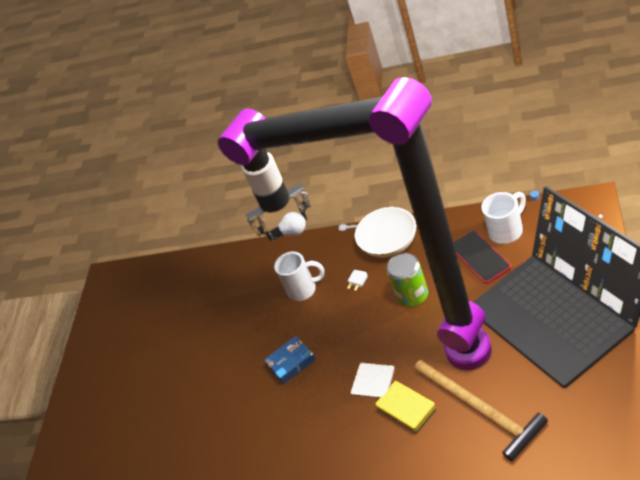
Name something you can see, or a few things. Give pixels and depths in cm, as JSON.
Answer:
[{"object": "bowl", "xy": [386, 232], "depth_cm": 231.9}, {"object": "tile", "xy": [372, 380], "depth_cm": 202.7}]

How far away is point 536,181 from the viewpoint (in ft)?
10.455

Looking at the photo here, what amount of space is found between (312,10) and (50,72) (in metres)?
1.362

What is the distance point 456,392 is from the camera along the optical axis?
1.928 metres

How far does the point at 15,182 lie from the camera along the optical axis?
407.9 cm

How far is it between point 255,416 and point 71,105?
8.936ft

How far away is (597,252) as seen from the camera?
76.57 inches

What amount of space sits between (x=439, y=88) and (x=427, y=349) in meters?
1.841

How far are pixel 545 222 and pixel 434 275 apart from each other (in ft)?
1.279

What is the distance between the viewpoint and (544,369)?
1.918 metres

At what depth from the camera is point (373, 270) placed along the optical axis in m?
2.253

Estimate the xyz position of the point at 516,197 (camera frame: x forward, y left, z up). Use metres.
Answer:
(2.175, -0.459, 0.099)

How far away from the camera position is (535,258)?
2119 mm

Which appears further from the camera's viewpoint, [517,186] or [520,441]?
[517,186]

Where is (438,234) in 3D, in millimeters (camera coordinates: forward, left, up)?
(1705, -217, 10)

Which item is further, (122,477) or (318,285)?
(318,285)

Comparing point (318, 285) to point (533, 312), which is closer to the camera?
point (533, 312)

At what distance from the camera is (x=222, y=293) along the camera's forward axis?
2.348 m
